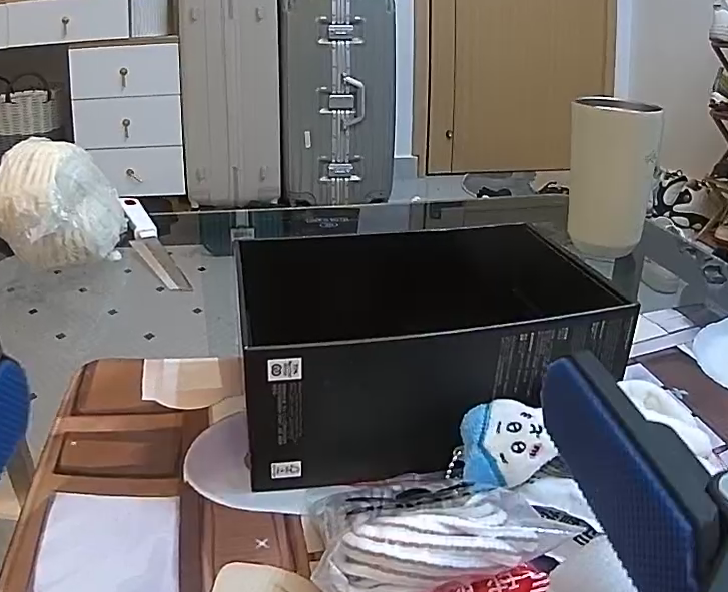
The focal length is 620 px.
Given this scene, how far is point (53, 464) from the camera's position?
0.828 ft

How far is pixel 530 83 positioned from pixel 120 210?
2188 millimetres

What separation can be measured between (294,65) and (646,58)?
1536 millimetres

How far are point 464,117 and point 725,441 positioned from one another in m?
2.226

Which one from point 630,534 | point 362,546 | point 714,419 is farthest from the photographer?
point 714,419

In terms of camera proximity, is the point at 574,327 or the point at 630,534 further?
the point at 574,327

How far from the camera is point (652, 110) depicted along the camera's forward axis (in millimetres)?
457

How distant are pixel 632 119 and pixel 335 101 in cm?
139.2

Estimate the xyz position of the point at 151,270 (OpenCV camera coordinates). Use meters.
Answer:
(-0.167, -0.017, 0.468)

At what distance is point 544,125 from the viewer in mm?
2444

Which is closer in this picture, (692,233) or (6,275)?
(6,275)

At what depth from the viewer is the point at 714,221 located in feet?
5.806

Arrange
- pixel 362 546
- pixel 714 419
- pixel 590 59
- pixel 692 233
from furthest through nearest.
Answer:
1. pixel 590 59
2. pixel 692 233
3. pixel 714 419
4. pixel 362 546

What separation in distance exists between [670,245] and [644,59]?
7.008 feet

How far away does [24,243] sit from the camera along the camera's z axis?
421 mm

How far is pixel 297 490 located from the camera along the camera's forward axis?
25.6 cm

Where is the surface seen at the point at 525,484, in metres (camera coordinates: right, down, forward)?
(0.066, 0.078, 0.236)

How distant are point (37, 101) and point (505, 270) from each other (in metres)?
1.756

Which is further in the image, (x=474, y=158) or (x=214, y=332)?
(x=474, y=158)

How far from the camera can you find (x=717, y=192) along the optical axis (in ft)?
5.780

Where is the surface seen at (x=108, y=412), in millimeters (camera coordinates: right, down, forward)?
(-128, 64, 294)

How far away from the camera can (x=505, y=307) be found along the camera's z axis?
14.12 inches

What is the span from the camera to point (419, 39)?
217.6 centimetres
